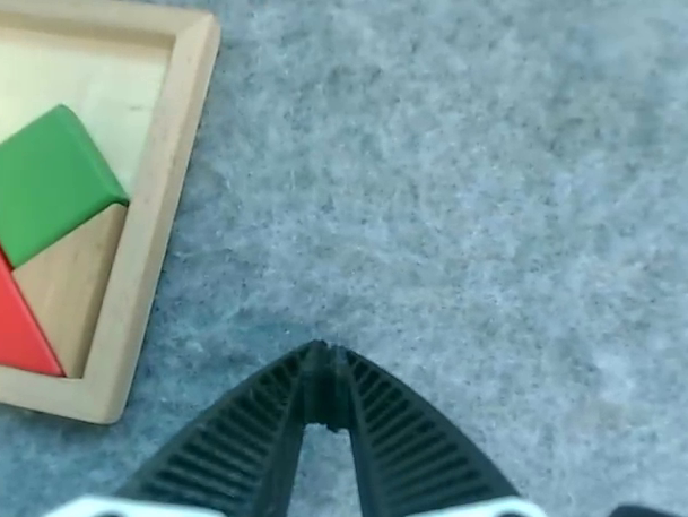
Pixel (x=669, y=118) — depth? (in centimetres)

14.2 cm

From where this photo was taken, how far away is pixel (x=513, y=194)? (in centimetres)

14.3 cm

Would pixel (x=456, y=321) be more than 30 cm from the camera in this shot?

no

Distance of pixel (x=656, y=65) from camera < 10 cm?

no

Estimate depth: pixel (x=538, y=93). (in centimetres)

14.7 cm

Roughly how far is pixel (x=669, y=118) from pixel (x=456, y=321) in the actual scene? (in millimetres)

83 mm

